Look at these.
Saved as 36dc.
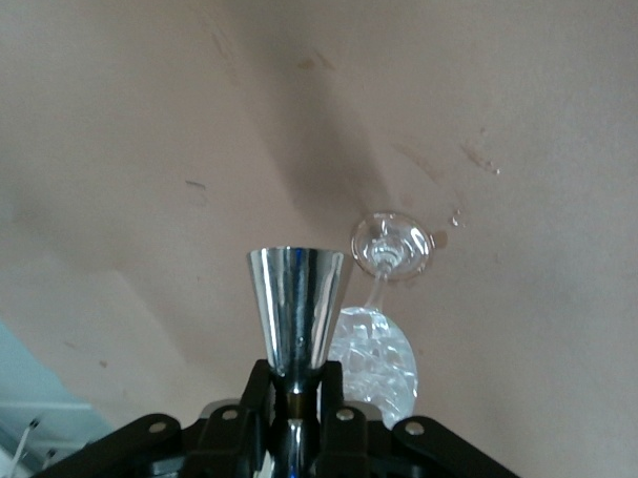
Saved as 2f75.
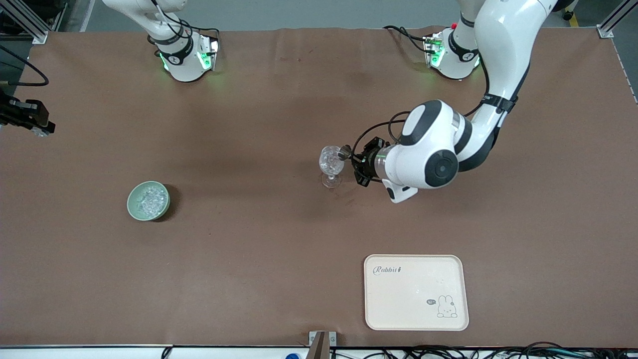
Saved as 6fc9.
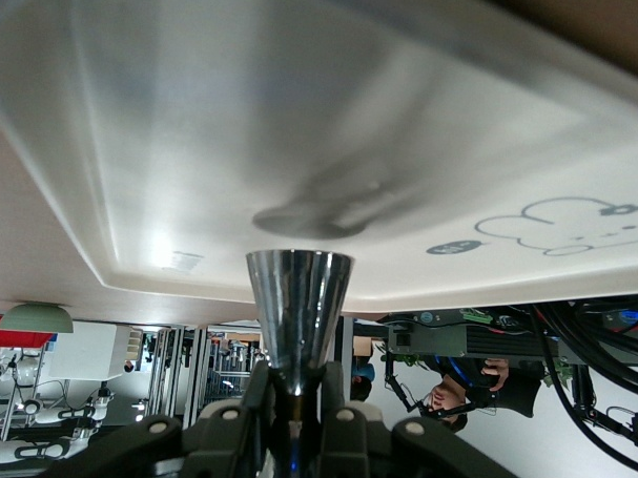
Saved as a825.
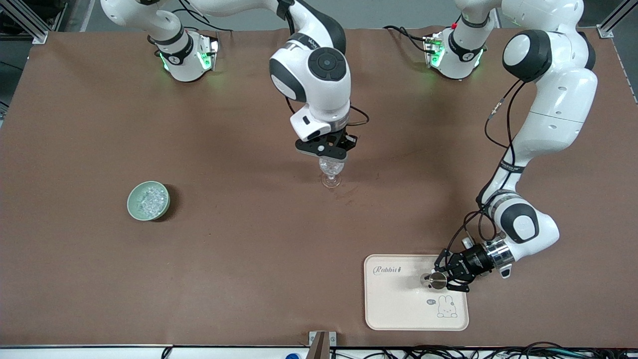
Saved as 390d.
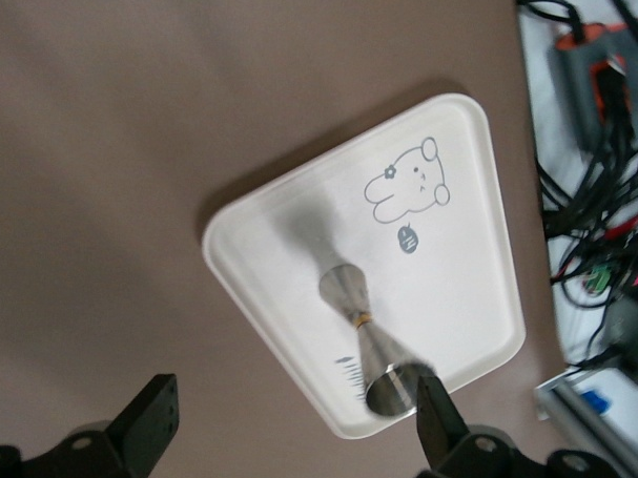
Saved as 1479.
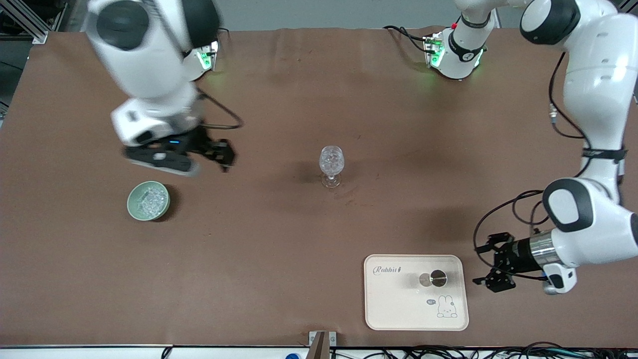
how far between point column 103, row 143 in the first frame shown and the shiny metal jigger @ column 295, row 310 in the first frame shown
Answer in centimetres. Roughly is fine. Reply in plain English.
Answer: About 33 centimeters apart.
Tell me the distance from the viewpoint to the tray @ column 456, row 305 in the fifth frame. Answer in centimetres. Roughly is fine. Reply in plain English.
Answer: Roughly 38 centimeters from the viewpoint.
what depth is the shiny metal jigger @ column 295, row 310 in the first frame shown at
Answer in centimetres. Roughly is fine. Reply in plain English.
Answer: 14 centimeters from the camera.
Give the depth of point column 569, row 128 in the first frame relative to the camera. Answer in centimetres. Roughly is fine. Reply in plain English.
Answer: I'd say 26 centimeters.
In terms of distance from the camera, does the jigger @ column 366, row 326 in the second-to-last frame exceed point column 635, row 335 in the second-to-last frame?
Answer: no
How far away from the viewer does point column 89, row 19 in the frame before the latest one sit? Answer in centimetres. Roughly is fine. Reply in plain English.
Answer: The camera is 21 centimeters from point column 89, row 19 in the frame before the latest one.
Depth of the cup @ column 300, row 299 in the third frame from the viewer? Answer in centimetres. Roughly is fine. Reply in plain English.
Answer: Somewhere near 13 centimeters.
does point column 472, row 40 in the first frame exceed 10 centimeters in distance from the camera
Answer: yes
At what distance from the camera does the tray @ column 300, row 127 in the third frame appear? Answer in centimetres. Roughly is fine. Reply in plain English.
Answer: The tray @ column 300, row 127 in the third frame sits about 9 centimeters away.
